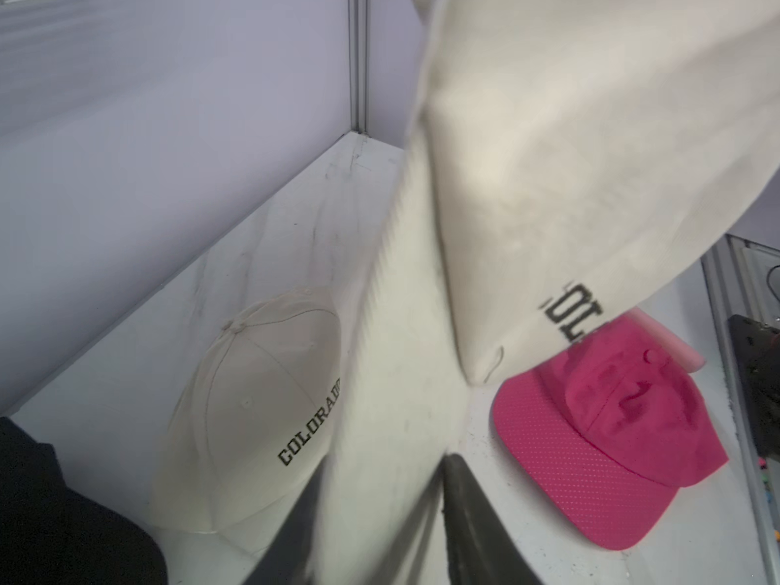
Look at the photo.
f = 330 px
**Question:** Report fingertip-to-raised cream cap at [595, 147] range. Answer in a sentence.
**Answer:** The separation between the fingertips and the raised cream cap at [595, 147] measures 92 mm.

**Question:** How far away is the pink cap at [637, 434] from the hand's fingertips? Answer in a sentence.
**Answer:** Distance from the claw tips to the pink cap at [637, 434] is estimated at 342 mm.

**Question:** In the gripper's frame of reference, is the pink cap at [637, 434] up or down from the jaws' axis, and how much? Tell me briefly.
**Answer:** You'd move 181 mm down.

